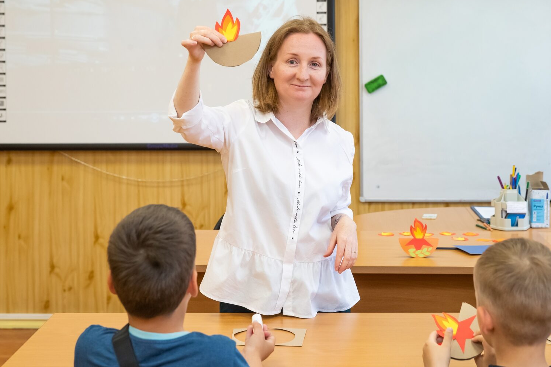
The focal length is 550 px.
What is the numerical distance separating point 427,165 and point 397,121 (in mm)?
340

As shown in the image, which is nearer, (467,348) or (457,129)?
(467,348)

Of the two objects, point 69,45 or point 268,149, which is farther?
point 69,45

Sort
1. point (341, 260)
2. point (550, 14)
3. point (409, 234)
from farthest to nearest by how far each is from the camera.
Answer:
point (550, 14), point (409, 234), point (341, 260)

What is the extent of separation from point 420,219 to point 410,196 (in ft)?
2.29

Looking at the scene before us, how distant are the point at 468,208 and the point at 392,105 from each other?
2.58 ft

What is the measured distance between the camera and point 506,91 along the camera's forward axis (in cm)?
343

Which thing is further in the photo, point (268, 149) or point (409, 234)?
point (409, 234)

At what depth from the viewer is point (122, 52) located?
3429 mm

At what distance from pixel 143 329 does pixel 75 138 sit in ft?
9.10

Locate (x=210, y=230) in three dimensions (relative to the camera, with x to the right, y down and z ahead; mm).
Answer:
(-320, 231, 2731)

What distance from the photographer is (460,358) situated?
1162 mm

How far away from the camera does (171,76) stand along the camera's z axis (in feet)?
11.3

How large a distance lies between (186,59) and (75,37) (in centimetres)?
69

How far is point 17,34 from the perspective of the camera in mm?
3424

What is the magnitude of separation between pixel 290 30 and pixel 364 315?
800 mm

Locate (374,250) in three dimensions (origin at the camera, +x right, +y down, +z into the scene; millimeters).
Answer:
(385, 260, 2159)

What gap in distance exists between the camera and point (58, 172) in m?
3.56

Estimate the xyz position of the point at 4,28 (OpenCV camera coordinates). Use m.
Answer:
(-1.66, -0.95, 3.43)

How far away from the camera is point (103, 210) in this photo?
141 inches

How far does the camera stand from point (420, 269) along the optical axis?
1.89 m

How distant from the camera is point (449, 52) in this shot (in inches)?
135

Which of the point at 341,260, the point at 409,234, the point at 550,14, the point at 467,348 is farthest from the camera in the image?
the point at 550,14
